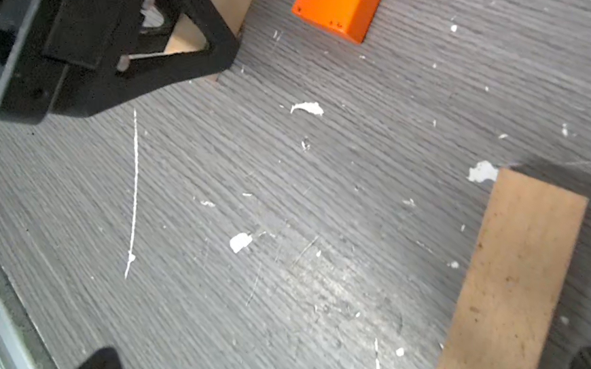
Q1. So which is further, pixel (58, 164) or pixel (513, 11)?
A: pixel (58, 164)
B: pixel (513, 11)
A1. A

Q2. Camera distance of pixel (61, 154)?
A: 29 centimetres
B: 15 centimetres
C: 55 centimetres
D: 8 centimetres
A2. A

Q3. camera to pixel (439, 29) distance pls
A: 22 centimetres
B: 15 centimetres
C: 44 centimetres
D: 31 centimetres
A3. B

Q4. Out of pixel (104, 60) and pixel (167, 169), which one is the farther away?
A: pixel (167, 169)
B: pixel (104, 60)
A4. A

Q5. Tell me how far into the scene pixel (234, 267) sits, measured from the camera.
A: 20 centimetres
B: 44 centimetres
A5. A

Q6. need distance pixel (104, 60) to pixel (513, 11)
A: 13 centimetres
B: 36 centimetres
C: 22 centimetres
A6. A

